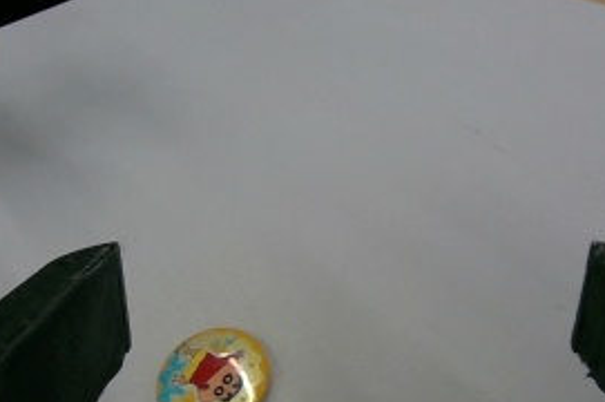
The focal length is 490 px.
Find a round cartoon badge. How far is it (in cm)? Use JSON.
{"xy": [215, 369], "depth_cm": 18.5}
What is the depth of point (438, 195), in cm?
24.1
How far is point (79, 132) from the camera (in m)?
0.306
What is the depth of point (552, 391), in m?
0.174
